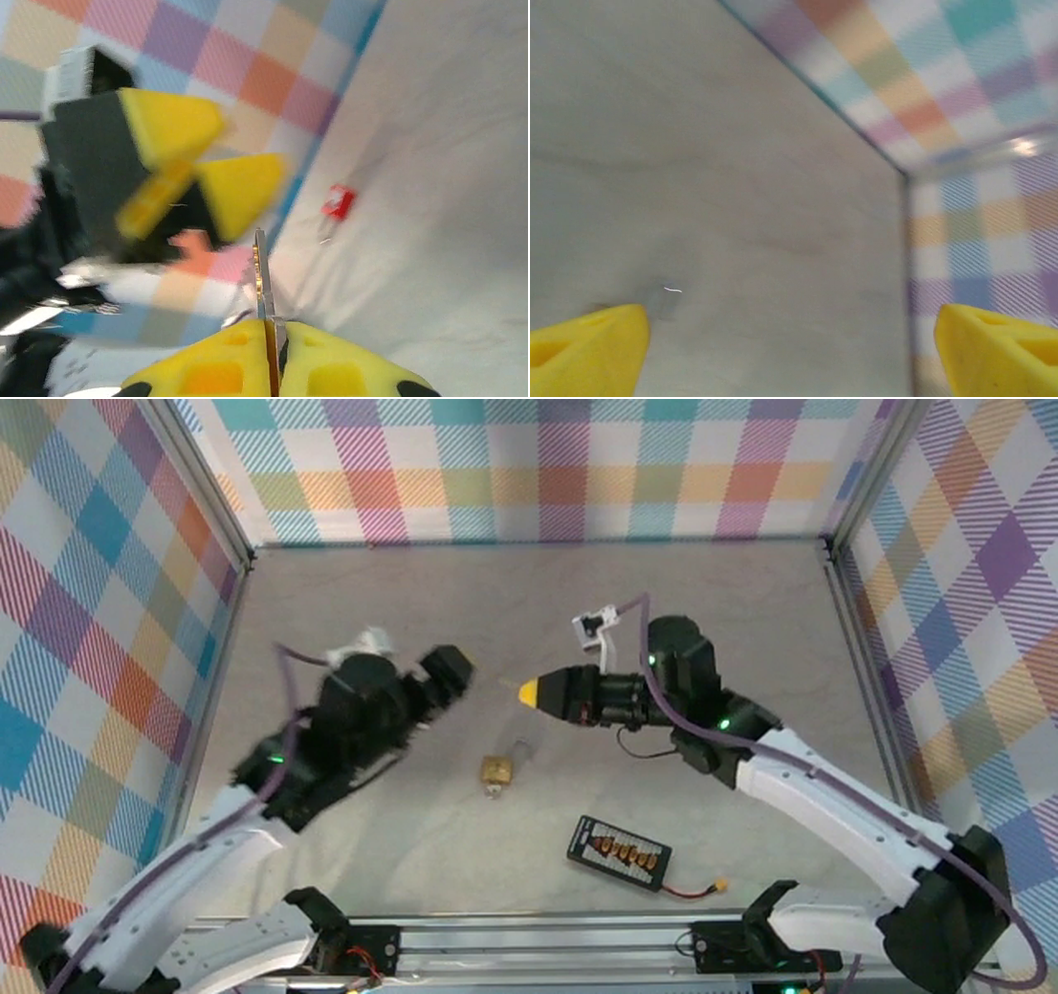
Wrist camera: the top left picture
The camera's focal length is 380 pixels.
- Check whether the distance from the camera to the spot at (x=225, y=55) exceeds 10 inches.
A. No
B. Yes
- B
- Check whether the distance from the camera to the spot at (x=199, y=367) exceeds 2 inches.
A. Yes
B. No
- A
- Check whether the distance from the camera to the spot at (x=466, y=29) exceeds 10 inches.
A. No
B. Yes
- B
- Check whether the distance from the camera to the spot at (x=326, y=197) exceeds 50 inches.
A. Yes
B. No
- B
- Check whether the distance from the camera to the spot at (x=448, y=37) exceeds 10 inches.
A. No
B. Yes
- B
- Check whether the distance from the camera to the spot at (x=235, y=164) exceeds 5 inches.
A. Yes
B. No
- A
